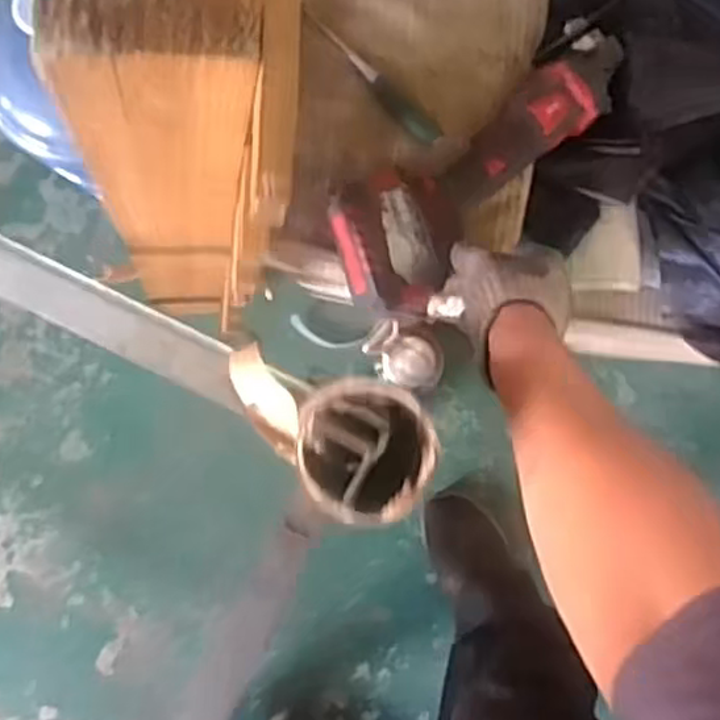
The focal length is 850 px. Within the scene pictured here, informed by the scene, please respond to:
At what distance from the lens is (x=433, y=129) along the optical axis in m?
0.803

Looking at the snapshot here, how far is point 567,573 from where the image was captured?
46.3 cm

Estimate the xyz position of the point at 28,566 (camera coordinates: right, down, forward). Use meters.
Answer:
(-0.482, 0.298, 1.349)

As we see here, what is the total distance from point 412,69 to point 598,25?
19.7 cm

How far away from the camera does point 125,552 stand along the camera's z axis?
137.1cm

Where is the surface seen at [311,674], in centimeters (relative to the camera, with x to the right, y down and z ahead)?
(-6.5, 47.0, 134.4)

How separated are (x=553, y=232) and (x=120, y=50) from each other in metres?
0.572

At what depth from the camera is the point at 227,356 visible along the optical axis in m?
0.806

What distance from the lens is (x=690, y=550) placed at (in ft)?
1.355

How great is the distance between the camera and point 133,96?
1.445 feet

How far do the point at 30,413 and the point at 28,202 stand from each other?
1.079 feet

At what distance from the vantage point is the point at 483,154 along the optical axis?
2.641 ft

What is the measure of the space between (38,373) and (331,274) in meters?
0.704

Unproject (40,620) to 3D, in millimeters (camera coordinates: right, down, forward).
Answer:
(-462, 377, 1348)

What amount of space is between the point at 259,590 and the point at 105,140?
44.5 centimetres

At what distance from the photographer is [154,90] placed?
0.428 metres

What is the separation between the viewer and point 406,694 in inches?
52.61

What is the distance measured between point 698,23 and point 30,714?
1300mm
